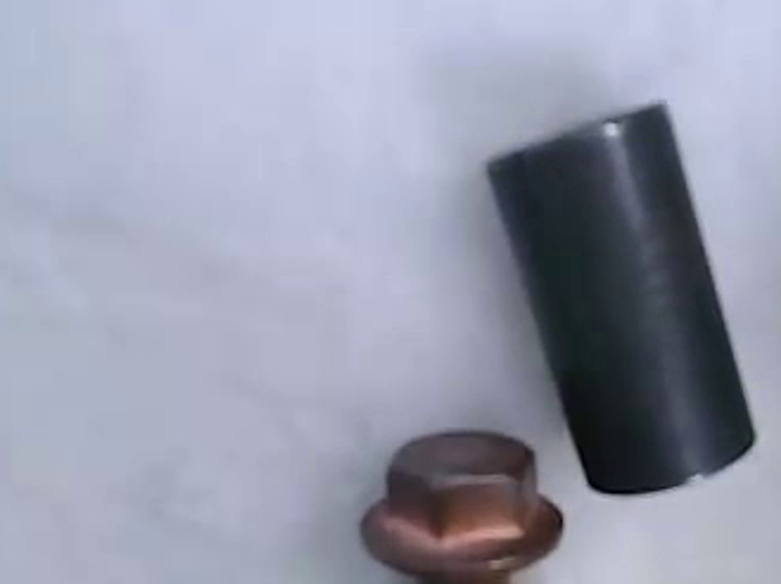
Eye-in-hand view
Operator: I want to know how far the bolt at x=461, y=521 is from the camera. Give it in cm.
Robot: 11.3 cm
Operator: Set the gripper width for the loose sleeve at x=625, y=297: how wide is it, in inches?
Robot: 0.8 in
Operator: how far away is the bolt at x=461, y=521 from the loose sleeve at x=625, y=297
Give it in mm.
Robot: 29 mm
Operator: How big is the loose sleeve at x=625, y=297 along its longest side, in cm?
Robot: 3.9 cm
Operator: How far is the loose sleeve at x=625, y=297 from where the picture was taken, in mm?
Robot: 113 mm
